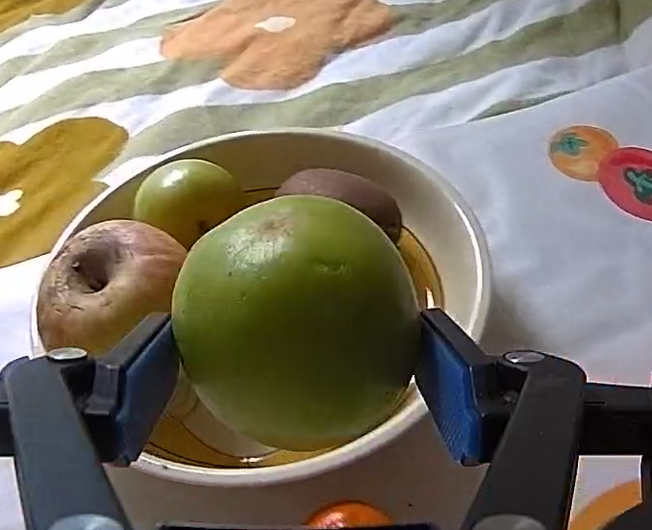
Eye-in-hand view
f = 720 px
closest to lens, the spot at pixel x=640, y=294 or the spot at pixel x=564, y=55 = spot at pixel x=640, y=294
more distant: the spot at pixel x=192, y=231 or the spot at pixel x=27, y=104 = spot at pixel x=27, y=104
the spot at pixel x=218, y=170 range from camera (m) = 0.331
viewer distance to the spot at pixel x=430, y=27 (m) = 0.849
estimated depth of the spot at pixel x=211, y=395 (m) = 0.138
